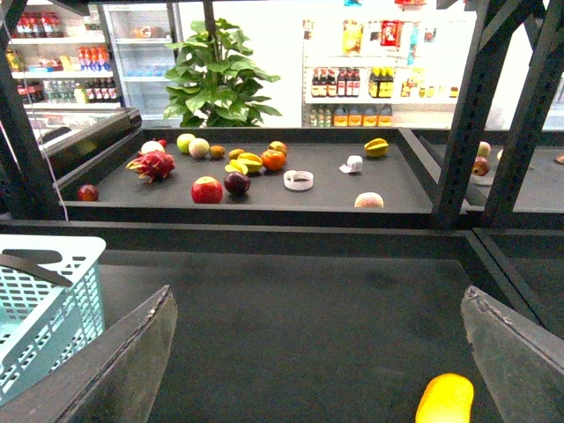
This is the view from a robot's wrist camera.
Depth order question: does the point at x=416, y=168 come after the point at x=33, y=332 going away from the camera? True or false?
True.

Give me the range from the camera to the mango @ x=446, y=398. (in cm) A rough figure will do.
About 48 cm.

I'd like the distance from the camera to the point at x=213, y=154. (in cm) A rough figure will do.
About 142 cm.

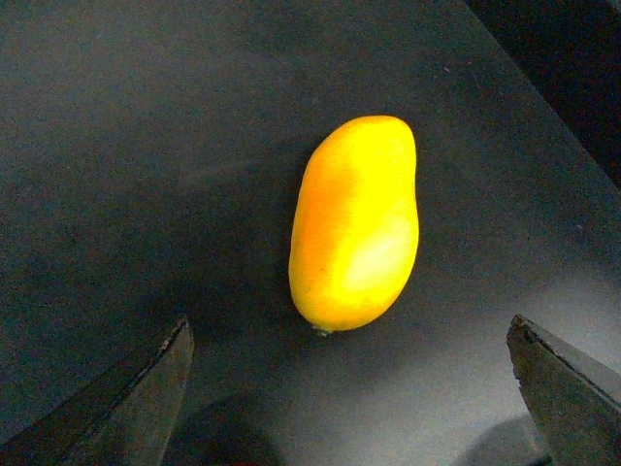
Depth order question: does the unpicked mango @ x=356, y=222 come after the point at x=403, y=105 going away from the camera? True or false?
False.

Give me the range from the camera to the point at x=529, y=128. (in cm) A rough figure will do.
About 24 cm.

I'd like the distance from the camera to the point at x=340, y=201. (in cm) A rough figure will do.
About 17 cm.

